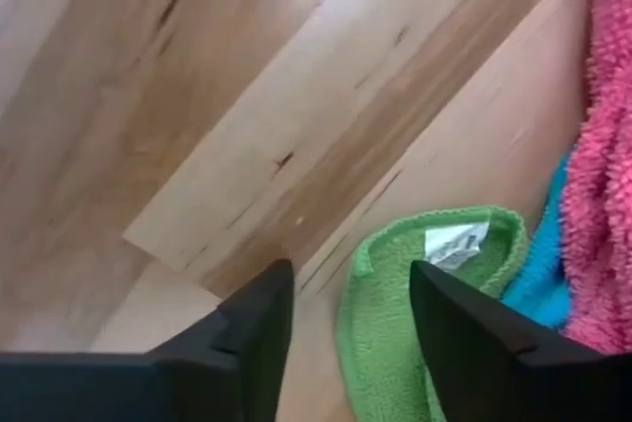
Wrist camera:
side-to-side offset of the white label from fingertips
Answer in a sentence.
Answer:
In the left-right direction, the white label is displaced from the claw by 3 centimeters to the right.
Should the end effector go left or right so it's aligned with the green towel at pixel (x=385, y=374)? Answer in a sentence.
Answer:
To reach the green towel at pixel (x=385, y=374), the hand has to go right.
how far do the fingers have to go forward to get to the green towel at pixel (x=385, y=374)
Answer in a sentence.
Answer:
The remaining forward travel before the fingers are even with the green towel at pixel (x=385, y=374) is 1 centimeter.
how far left or right do the fingers have to go to be in line with the pink towel at pixel (x=627, y=206)
Answer in a sentence.
Answer:
Lining my fingers up with the pink towel at pixel (x=627, y=206) takes a sideways move of 7 centimeters to the right.
